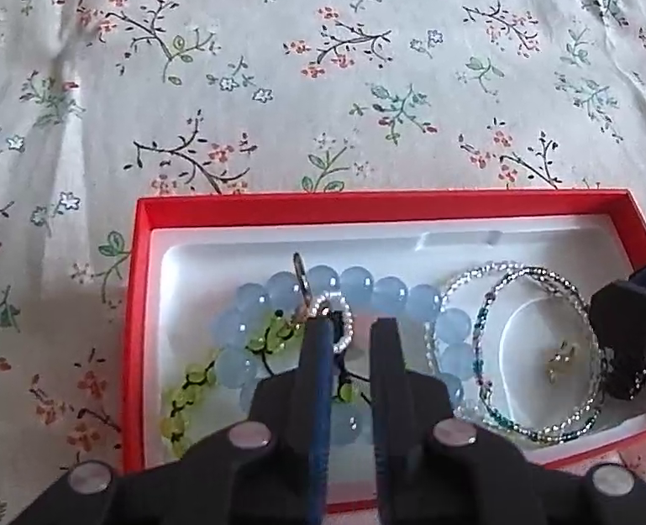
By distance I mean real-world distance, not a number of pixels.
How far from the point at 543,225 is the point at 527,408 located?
0.220 feet

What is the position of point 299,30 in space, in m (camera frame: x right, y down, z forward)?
(-0.013, -0.121, 0.252)

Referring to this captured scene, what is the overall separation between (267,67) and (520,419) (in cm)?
19.6

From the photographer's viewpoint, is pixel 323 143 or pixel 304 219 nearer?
pixel 304 219

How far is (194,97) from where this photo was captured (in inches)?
9.04

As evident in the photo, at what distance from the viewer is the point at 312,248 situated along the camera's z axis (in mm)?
162

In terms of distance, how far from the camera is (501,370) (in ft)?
0.513

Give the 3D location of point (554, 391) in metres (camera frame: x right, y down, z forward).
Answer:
(0.075, 0.044, 0.154)

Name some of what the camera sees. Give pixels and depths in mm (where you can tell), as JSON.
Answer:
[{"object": "pale-blue bead bracelet", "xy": [413, 303]}, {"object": "red white-lined cardboard box", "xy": [370, 205], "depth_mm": 162}]

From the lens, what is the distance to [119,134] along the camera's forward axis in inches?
8.40

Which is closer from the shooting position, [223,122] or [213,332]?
[213,332]

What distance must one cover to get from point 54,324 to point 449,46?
0.809ft

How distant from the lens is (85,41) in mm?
228

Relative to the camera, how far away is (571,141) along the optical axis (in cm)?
24.9

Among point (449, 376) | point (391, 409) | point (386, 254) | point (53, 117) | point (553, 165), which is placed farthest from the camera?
point (553, 165)

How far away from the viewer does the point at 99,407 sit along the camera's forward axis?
6.39 inches

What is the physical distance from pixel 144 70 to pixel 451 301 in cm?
18.0

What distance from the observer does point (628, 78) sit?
0.930ft
